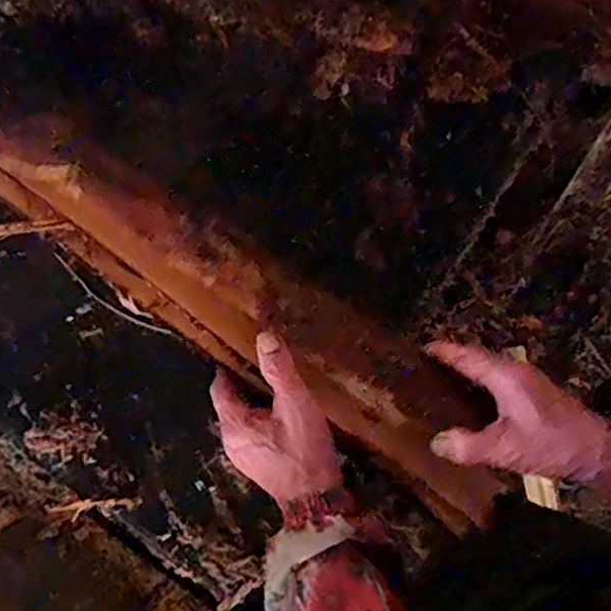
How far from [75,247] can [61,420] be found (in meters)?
0.144

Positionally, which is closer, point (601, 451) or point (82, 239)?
point (601, 451)

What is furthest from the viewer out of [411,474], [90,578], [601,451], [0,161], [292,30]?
[90,578]

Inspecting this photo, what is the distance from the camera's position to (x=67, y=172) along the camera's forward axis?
1.644 feet

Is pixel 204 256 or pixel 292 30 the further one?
pixel 292 30

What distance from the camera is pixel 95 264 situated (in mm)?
504

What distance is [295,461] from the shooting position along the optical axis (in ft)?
1.392

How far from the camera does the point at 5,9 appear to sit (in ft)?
2.087

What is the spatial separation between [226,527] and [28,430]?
0.181 metres

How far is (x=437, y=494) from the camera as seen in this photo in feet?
1.506

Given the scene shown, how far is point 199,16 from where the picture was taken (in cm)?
64.3

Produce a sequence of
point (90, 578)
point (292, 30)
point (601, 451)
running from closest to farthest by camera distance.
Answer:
point (601, 451)
point (292, 30)
point (90, 578)

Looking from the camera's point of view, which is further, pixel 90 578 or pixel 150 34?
pixel 90 578

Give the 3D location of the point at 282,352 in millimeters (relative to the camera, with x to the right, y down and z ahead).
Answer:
(-17, 35, 454)

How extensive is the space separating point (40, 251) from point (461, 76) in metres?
0.431

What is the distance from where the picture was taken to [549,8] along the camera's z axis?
59.4 centimetres

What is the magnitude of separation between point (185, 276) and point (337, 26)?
31.0 centimetres

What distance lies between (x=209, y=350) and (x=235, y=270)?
6.6 cm

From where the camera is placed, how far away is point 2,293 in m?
0.548

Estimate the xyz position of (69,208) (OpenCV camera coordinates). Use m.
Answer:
(-0.190, -0.077, 0.504)

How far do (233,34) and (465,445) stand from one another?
0.467 m

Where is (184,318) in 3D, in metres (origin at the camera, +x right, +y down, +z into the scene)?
(-0.095, 0.010, 0.489)

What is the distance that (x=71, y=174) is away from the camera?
0.500 meters
